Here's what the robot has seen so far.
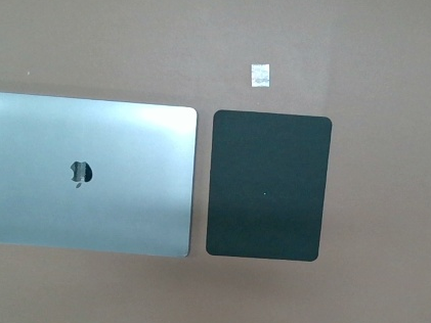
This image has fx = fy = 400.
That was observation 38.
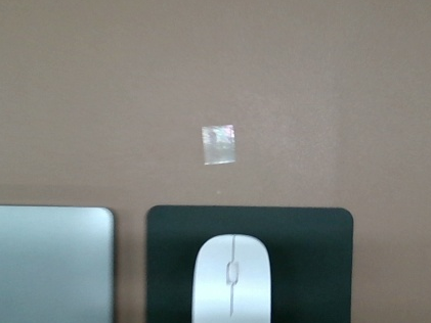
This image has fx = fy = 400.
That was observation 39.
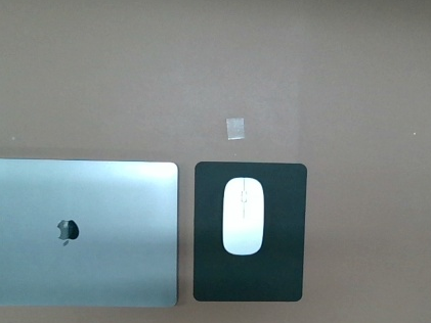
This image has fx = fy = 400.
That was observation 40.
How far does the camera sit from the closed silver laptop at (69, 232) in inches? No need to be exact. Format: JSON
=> {"value_in": 22}
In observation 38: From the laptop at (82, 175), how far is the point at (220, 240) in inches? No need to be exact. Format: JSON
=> {"value_in": 8}
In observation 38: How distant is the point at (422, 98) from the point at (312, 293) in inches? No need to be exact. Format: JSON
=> {"value_in": 12}
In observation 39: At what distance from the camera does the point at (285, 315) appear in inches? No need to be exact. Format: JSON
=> {"value_in": 12}
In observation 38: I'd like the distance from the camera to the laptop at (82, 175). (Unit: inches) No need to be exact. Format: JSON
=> {"value_in": 22}
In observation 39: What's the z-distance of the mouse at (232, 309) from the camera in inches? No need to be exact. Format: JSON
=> {"value_in": 11}
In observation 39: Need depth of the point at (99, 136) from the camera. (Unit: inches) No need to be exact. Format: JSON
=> {"value_in": 13}
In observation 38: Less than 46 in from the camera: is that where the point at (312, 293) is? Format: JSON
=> {"value": true}
